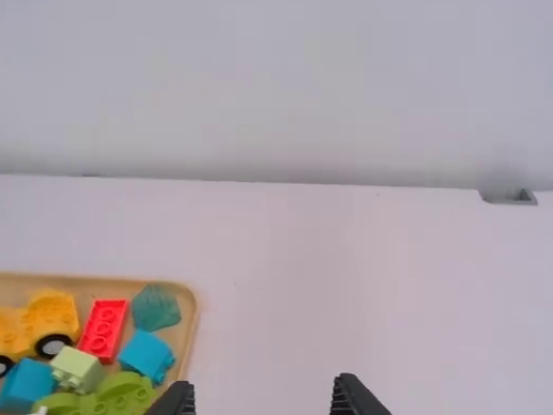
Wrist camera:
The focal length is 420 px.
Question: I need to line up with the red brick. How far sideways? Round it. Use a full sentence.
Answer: The lateral offset of the red brick from the gripper fingertips is 14 cm left.

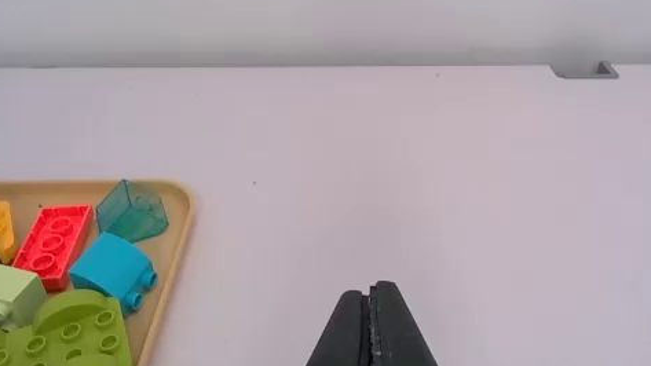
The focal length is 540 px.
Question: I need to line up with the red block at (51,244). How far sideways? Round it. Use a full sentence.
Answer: The lateral offset of the red block at (51,244) from the gripper fingertips is 20 cm left.

